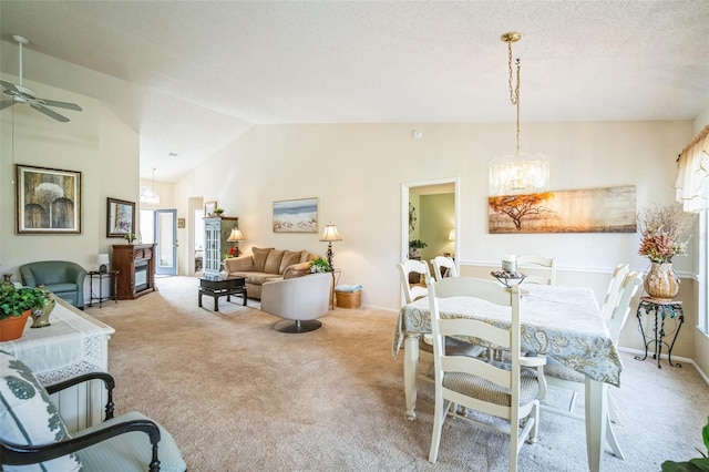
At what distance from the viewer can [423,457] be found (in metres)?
1.81

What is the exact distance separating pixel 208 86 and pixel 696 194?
17.8 ft

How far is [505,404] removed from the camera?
1.60 m

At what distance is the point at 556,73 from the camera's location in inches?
103

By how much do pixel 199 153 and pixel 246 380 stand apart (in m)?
7.10

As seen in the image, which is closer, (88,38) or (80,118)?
(88,38)

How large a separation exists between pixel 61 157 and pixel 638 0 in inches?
272

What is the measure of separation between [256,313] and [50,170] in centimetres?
378

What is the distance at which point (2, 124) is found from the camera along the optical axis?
451cm

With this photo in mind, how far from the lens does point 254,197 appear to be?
7.51m

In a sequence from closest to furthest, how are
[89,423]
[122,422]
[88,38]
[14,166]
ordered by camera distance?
[122,422] < [89,423] < [88,38] < [14,166]

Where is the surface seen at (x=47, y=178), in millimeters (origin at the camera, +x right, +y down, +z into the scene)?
(-4635, -860, 4941)

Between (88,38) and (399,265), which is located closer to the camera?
(399,265)

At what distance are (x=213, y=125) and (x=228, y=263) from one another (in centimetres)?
286

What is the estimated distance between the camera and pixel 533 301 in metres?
2.25

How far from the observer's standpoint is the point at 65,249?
519cm

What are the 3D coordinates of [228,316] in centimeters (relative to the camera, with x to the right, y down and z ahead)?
(-188, 120, 489)

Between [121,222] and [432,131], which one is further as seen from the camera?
[121,222]

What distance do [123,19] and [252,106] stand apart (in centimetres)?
244

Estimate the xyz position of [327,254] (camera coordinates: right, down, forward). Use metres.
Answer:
(-0.49, 0.33, 5.86)

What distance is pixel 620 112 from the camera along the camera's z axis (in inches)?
127

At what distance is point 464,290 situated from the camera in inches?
63.3

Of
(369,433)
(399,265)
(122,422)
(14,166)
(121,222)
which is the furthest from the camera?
(121,222)
